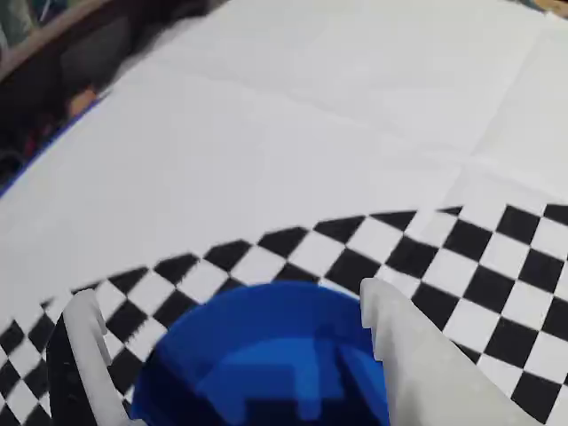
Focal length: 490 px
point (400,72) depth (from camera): 32.2 centimeters
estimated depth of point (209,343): 18.6 centimeters
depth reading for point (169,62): 39.0 centimeters
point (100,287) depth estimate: 23.7 centimeters
